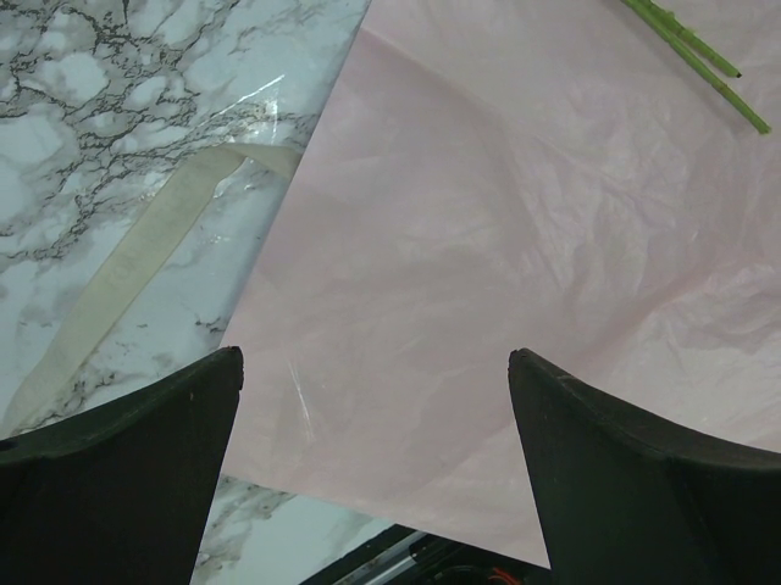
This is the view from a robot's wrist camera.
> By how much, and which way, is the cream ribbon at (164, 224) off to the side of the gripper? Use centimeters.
left 12.5
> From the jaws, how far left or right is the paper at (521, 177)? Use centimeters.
right 8.6
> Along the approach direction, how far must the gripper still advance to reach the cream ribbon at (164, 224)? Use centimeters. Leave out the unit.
12.6
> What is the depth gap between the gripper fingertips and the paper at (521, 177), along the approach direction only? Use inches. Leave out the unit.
6.5
